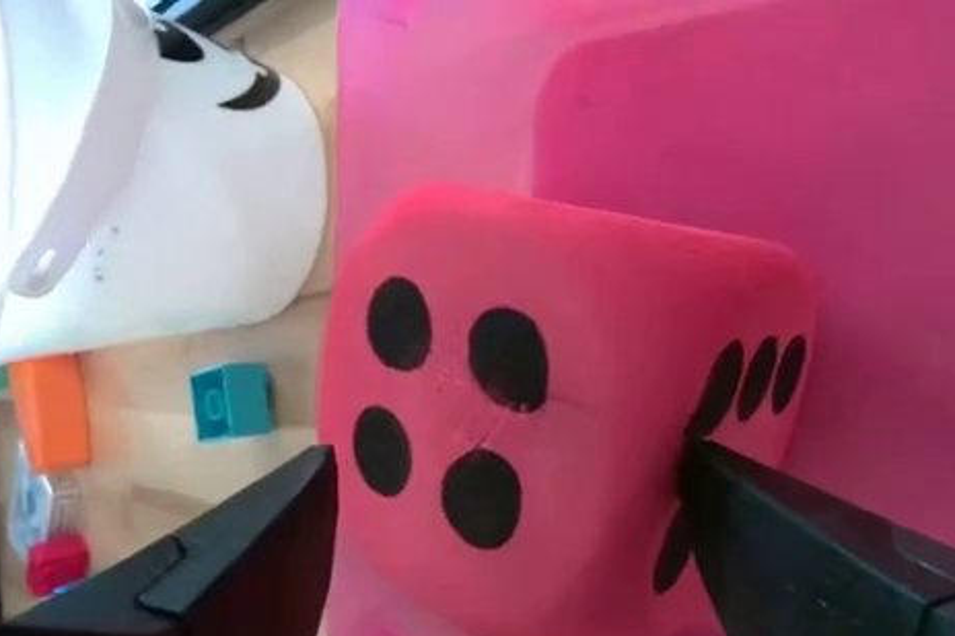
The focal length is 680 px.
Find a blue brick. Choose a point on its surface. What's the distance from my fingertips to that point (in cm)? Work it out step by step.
Where the fingertips would meet: pixel (528, 482), depth ≈ 10.9 cm
Blue brick: pixel (231, 387), depth ≈ 28.7 cm
Ahead = object depth - fingertip depth = 28.7 - 10.9 = 17.8 cm
Right of the fingertips ≈ -10.9 cm
Down from the fingertips ≈ -1.0 cm
Straight-line distance = √(ahead² + right² + down²) = √(17.8² + (-10.9)² + (-1.0)²) = 20.9 cm
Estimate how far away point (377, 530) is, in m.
0.131
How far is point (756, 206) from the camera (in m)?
0.159
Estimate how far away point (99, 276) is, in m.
0.203
